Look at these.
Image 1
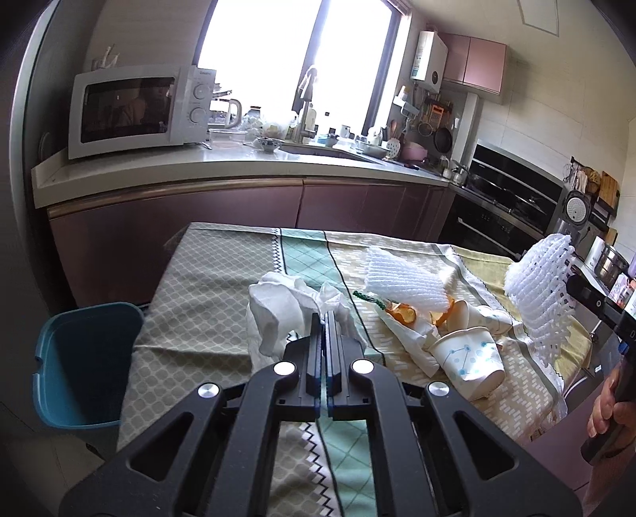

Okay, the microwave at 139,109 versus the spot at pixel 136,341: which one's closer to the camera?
spot at pixel 136,341

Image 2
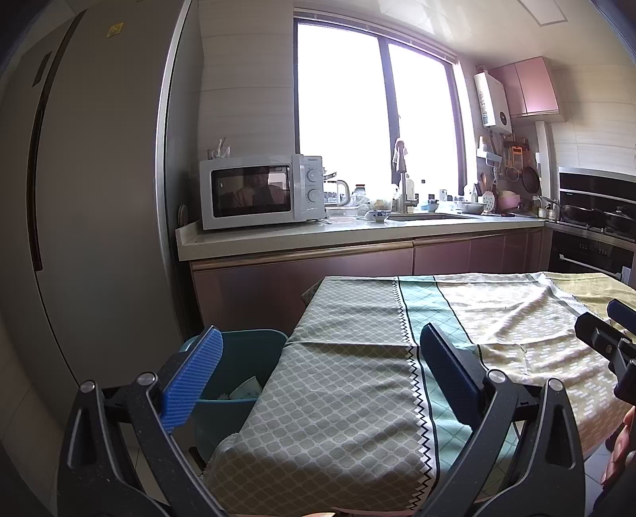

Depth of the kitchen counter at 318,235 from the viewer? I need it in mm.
700

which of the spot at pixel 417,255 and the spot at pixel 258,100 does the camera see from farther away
spot at pixel 258,100

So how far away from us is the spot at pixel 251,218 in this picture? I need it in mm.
815

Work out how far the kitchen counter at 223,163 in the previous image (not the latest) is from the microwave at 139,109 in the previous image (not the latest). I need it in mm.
319

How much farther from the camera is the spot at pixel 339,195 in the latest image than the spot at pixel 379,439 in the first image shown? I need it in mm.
1159

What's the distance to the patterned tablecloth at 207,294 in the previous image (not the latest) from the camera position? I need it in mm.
267

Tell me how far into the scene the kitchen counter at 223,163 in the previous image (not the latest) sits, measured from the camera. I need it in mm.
524

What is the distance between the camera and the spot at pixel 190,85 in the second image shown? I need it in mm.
683

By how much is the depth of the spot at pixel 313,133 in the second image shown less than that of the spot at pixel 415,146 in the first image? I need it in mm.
491

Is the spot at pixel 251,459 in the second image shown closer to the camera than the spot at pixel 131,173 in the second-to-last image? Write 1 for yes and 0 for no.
1

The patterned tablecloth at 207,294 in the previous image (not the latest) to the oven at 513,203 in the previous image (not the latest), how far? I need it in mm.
1986

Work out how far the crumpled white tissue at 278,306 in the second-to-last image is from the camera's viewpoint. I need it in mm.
126

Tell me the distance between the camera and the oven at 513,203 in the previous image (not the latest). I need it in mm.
1385

